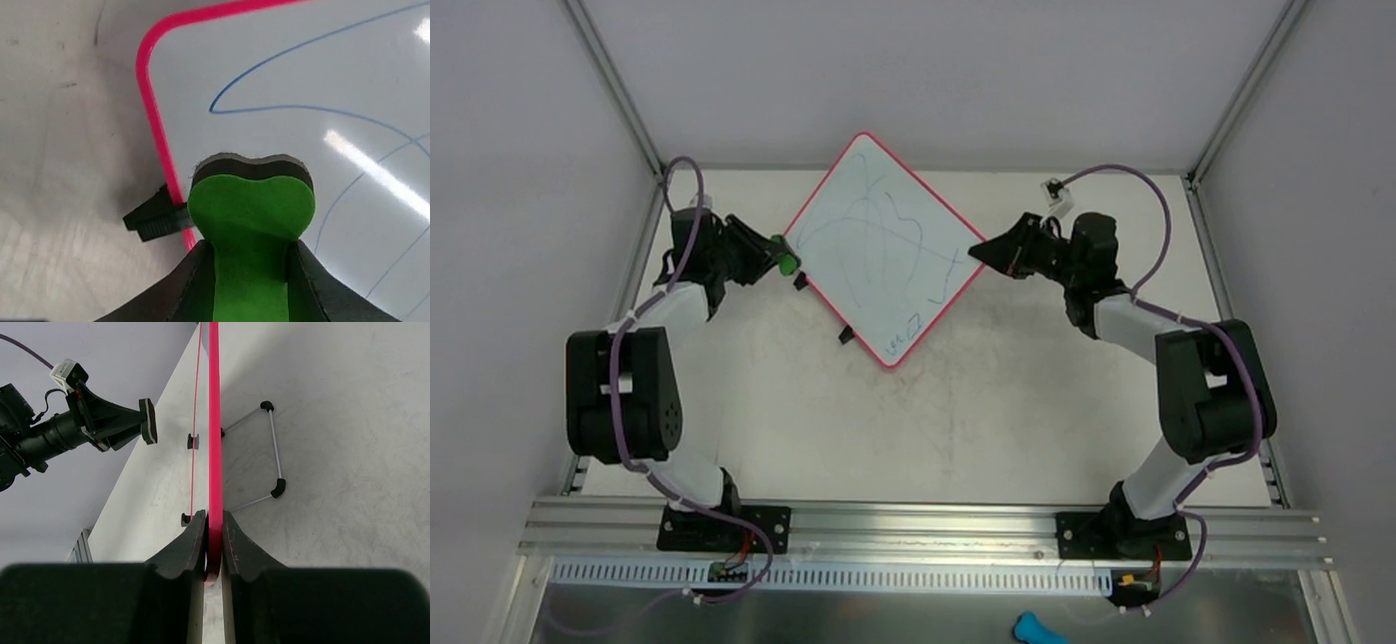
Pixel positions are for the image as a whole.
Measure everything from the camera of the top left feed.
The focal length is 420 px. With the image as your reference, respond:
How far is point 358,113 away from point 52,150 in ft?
0.510

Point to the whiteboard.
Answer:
[393,98]

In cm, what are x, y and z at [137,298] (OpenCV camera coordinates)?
(-1.7, 3.1, 9.2)

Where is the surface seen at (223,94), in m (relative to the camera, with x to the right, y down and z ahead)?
(0.004, -0.032, 0.212)

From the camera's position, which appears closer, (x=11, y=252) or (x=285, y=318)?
(x=285, y=318)

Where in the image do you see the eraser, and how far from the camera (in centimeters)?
[248,231], 13.4 centimeters

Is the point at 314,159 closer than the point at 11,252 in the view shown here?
No

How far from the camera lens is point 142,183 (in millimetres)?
241

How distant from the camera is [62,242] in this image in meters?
0.214

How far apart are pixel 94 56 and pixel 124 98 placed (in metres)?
0.025

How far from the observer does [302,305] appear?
0.281 feet

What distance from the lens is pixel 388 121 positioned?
0.738 ft

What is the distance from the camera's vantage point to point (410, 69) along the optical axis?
0.218m

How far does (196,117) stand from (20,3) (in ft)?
0.295

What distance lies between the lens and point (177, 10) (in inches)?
9.83

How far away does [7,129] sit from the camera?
196 mm

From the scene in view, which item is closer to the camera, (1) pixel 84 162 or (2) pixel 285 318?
(2) pixel 285 318

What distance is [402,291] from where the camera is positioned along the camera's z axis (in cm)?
25.7

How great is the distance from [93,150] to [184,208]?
5.5cm
